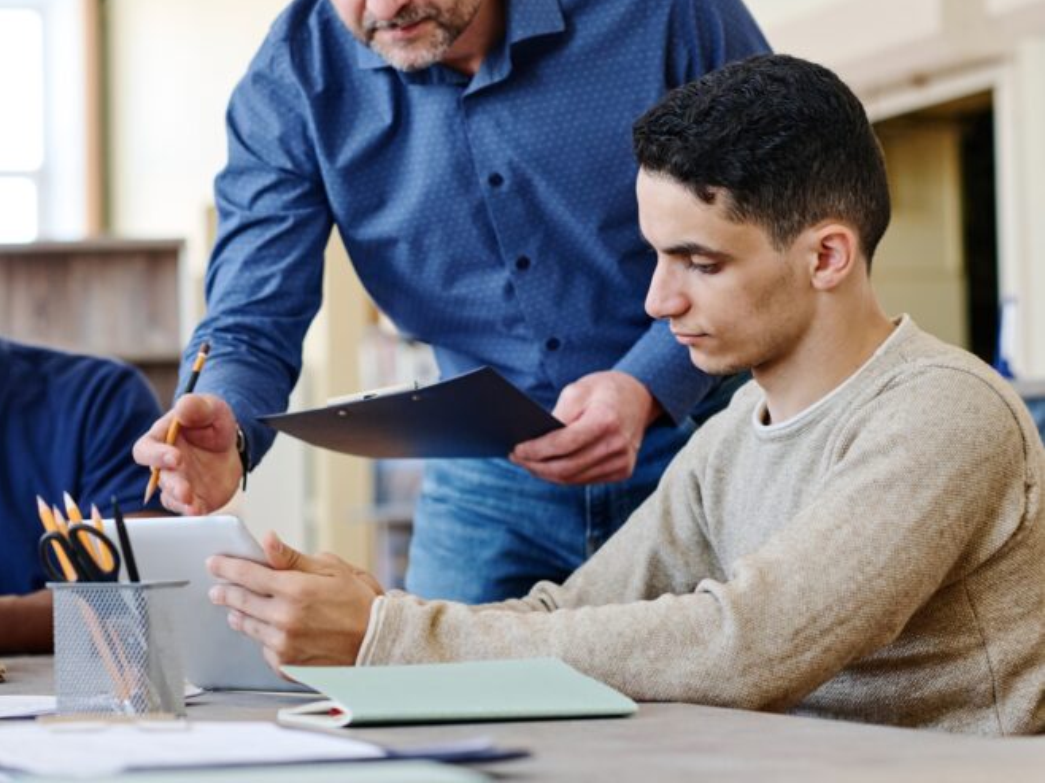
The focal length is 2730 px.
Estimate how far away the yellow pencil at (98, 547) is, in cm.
222.3
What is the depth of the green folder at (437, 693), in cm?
203.5
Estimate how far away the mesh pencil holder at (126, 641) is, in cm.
211.4
